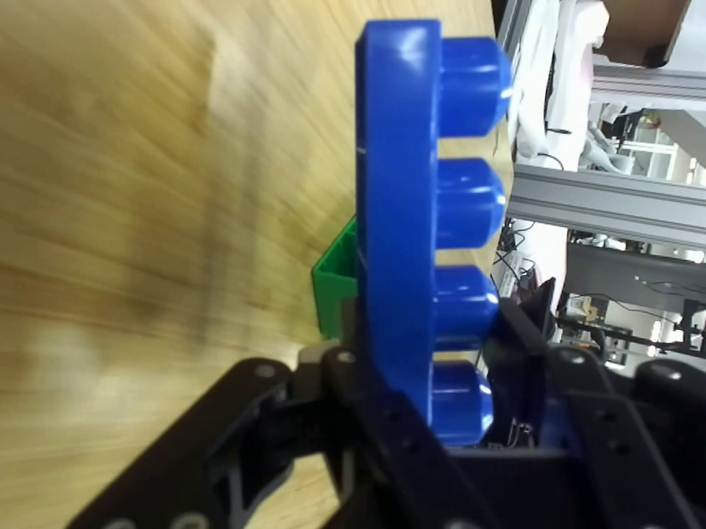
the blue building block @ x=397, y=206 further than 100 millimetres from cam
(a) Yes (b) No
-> (a) Yes
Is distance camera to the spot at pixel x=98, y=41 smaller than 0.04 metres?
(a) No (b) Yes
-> (a) No
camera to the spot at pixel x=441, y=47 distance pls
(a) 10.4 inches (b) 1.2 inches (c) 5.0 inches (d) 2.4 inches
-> (c) 5.0 inches
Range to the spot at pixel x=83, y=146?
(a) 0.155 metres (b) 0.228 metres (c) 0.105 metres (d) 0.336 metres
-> (c) 0.105 metres
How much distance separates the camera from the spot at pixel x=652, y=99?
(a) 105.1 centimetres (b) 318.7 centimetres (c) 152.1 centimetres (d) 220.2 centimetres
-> (c) 152.1 centimetres
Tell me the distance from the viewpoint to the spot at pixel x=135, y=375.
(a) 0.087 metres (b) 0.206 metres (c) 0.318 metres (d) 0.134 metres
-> (d) 0.134 metres
